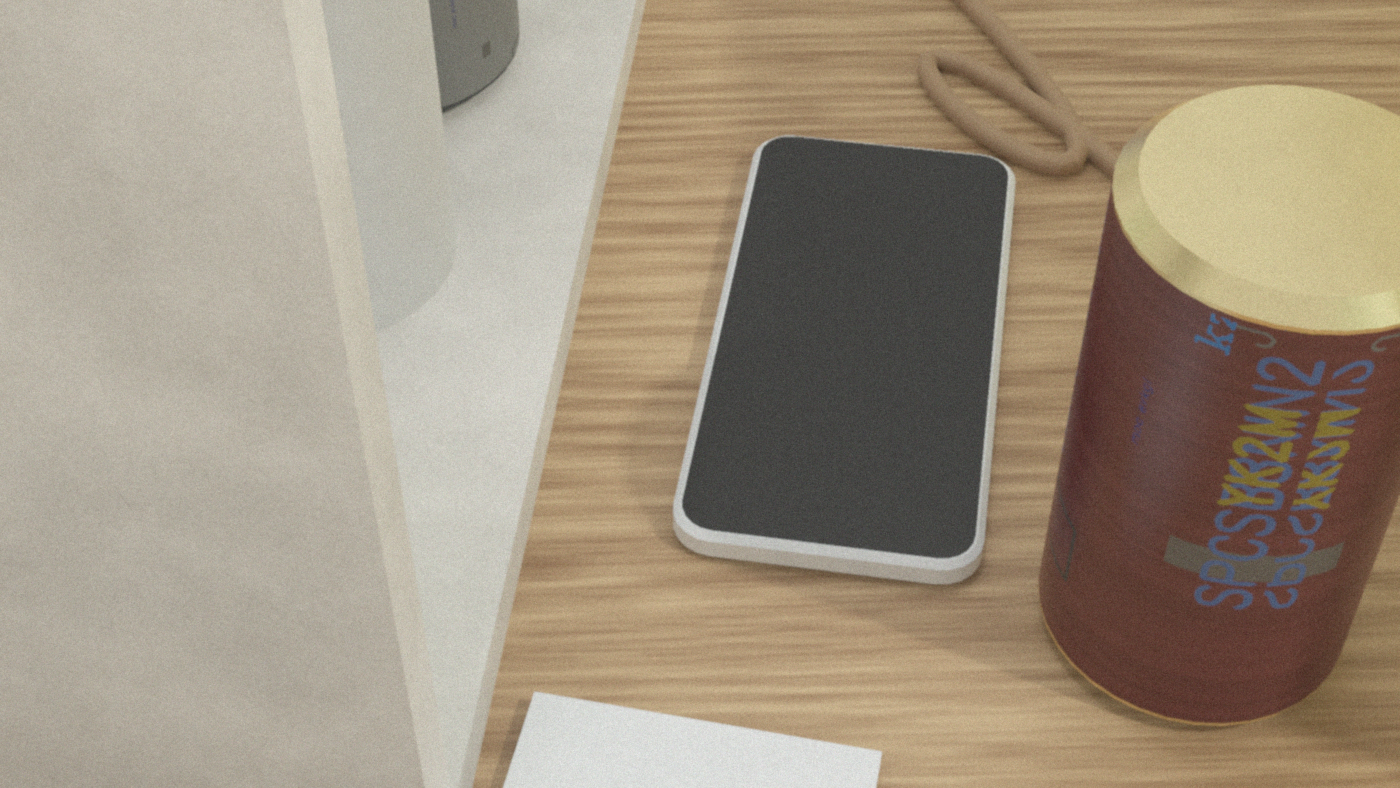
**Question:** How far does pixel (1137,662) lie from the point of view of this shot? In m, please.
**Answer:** 0.412

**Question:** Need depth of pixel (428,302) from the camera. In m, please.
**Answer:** 0.495

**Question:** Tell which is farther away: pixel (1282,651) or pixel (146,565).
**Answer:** pixel (1282,651)

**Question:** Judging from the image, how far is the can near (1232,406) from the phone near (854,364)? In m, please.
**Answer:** 0.144

